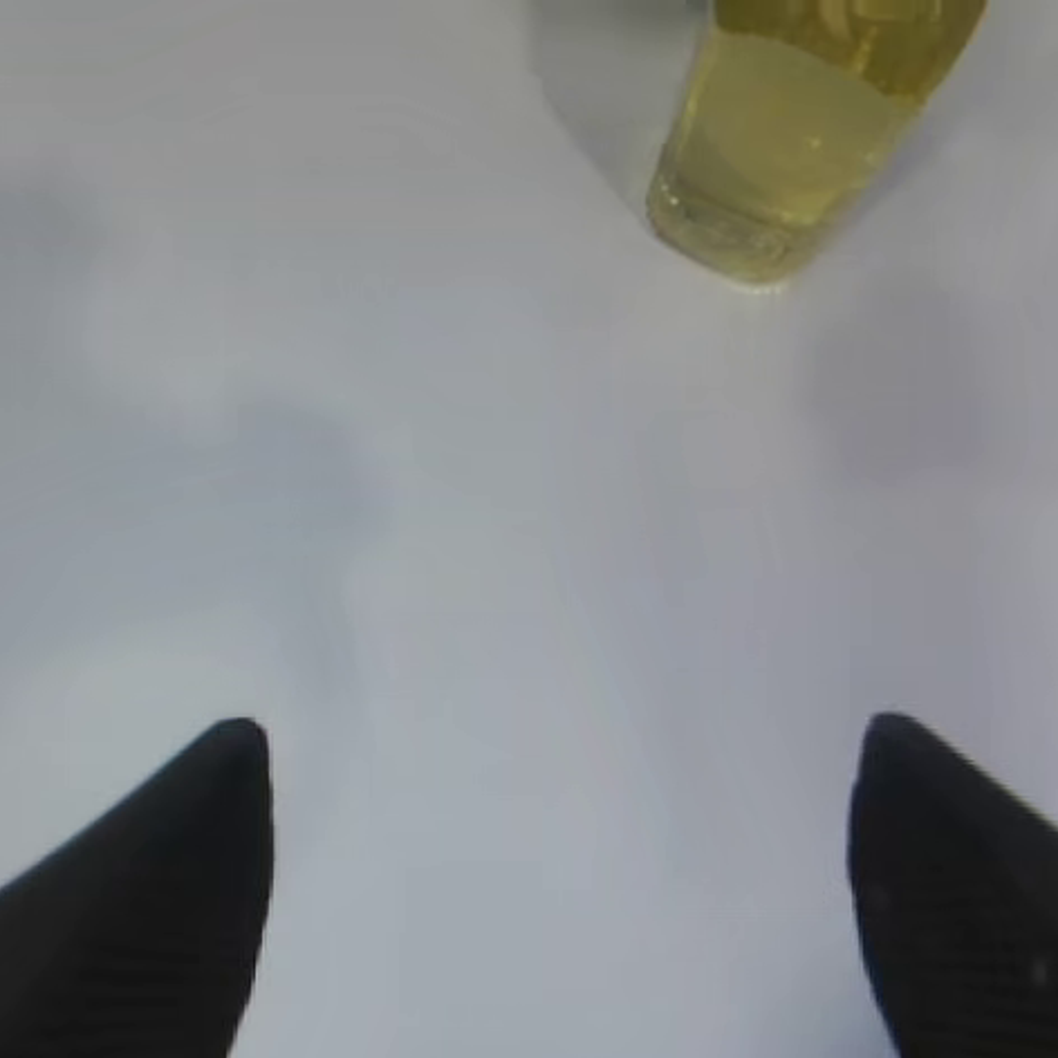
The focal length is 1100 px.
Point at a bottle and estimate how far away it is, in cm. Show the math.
Position in the image: (808, 88)
Opposite edges: (702, 44), (887, 159)
Size in the image = √((887 - 702)² + (159 - 44)²) = 218 px
True size ≈ 5.9 cm
Depth = focal length · true size / size in the image = 1100 · 5.9 / 218 = 29.8 cm
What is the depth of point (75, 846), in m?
0.091
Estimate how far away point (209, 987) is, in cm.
10.1
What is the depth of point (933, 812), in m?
0.096
